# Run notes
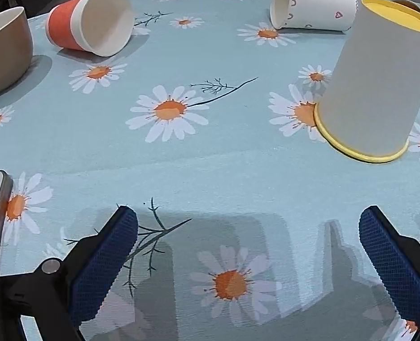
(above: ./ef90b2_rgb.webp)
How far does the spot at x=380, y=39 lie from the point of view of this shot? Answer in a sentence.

Looking through the camera, the spot at x=380, y=39 is about 112 mm away.

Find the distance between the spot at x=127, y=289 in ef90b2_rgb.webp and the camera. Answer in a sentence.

The camera is separated from the spot at x=127, y=289 in ef90b2_rgb.webp by 123 mm.

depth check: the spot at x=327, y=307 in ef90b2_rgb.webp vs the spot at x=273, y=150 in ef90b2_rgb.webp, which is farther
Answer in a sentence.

Comparing the spot at x=327, y=307 in ef90b2_rgb.webp with the spot at x=273, y=150 in ef90b2_rgb.webp, the object at greater depth is the spot at x=273, y=150 in ef90b2_rgb.webp.

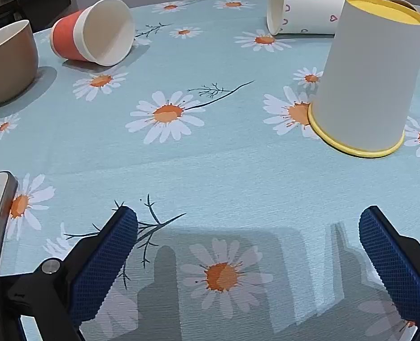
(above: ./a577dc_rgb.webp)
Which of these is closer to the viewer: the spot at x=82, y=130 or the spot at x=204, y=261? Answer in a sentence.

Comparing the spot at x=82, y=130 with the spot at x=204, y=261, the nearer to the camera is the spot at x=204, y=261.

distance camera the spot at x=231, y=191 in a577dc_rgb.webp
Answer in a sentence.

The spot at x=231, y=191 in a577dc_rgb.webp sits 157 mm from the camera.

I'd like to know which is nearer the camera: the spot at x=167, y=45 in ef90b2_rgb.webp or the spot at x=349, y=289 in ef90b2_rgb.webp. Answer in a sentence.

Out of the spot at x=167, y=45 in ef90b2_rgb.webp and the spot at x=349, y=289 in ef90b2_rgb.webp, closest to the camera is the spot at x=349, y=289 in ef90b2_rgb.webp.

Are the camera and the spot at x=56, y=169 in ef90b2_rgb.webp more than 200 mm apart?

no

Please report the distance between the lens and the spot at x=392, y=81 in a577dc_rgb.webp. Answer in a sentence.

In camera coordinates, the spot at x=392, y=81 in a577dc_rgb.webp has a depth of 126 mm.

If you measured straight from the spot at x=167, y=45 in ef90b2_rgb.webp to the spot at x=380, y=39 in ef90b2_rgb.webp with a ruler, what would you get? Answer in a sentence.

The distance of the spot at x=167, y=45 in ef90b2_rgb.webp from the spot at x=380, y=39 in ef90b2_rgb.webp is about 209 mm.

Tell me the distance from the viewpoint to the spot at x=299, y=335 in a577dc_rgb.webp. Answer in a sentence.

Relative to the camera, the spot at x=299, y=335 in a577dc_rgb.webp sits at a depth of 102 mm.

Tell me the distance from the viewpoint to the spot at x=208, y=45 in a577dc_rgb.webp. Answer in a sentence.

Seen from the camera, the spot at x=208, y=45 in a577dc_rgb.webp lies at a depth of 280 mm.

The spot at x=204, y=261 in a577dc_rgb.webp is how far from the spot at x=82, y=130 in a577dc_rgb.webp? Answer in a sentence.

The 3D distance between the spot at x=82, y=130 in a577dc_rgb.webp and the spot at x=204, y=261 in a577dc_rgb.webp comes to 143 mm.

